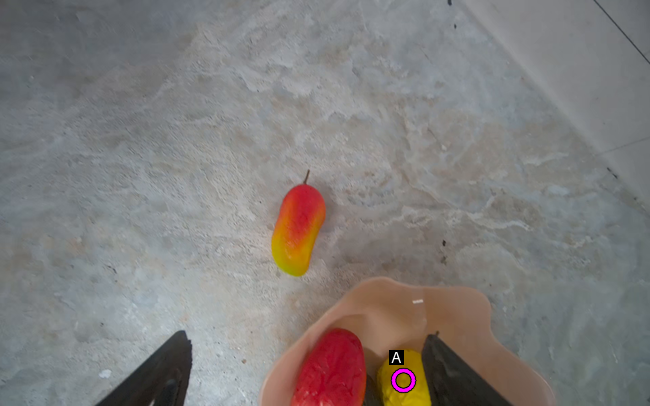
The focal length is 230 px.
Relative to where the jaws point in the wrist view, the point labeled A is 11.9 cm down.
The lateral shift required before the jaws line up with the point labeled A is 7.5 cm to the right.
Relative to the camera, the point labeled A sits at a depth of 19.3 cm.
